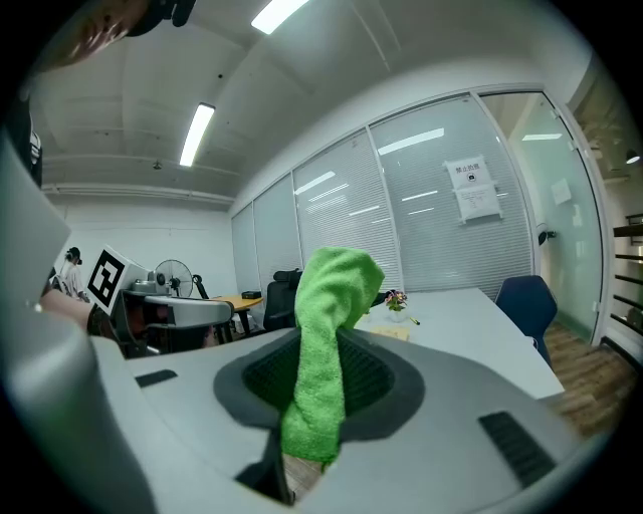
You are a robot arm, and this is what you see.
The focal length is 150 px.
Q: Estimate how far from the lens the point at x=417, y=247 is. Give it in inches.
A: 42.5 inches
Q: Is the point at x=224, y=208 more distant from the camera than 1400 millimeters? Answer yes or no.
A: Yes
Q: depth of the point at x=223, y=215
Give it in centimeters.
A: 319.4 centimeters
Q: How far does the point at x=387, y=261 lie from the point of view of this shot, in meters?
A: 1.227 meters
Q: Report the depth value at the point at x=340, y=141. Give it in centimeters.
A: 141.7 centimeters
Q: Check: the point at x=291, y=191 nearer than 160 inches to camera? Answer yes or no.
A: Yes
